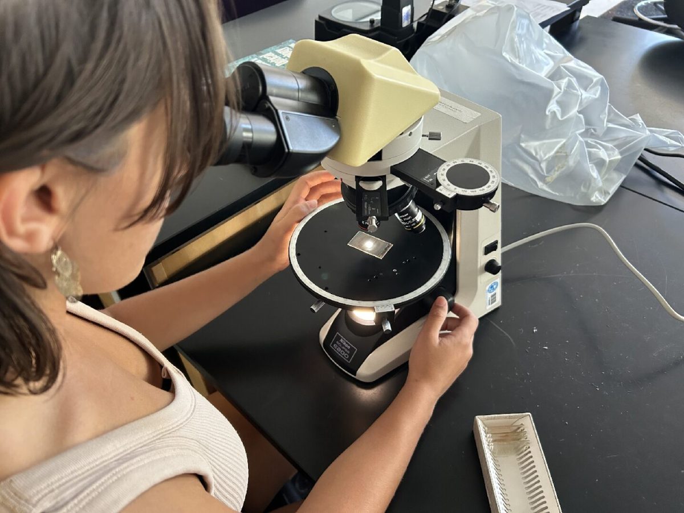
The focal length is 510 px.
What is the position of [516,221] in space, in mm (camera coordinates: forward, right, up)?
(1022, 348, 70)

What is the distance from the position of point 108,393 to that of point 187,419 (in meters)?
0.10

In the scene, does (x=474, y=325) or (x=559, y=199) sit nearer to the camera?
(x=474, y=325)

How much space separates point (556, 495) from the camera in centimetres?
64

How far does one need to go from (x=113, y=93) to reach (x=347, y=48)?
28 cm

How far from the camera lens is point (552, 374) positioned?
769 mm

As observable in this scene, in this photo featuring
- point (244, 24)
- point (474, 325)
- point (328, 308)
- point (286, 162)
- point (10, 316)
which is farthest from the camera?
point (244, 24)

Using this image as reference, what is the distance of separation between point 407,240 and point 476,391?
0.81 feet

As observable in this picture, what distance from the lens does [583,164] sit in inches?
41.2

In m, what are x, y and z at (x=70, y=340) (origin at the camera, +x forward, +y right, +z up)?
(0.63, -0.33, -0.10)

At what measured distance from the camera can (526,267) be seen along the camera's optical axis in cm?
93

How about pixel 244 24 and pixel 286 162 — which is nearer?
pixel 286 162

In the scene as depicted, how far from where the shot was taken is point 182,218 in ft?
3.10

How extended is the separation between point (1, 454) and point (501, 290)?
0.74m

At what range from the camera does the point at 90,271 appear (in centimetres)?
48

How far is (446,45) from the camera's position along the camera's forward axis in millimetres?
1068

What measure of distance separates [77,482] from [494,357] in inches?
23.1

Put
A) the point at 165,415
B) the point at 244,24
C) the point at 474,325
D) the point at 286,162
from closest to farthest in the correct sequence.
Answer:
1. the point at 286,162
2. the point at 165,415
3. the point at 474,325
4. the point at 244,24

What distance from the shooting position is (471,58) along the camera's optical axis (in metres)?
1.06

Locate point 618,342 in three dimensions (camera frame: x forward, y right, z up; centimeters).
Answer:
(80, 43, -14)

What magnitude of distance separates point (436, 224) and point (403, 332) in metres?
0.17

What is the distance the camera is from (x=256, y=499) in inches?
35.6

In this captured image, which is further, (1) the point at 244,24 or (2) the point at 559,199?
(1) the point at 244,24
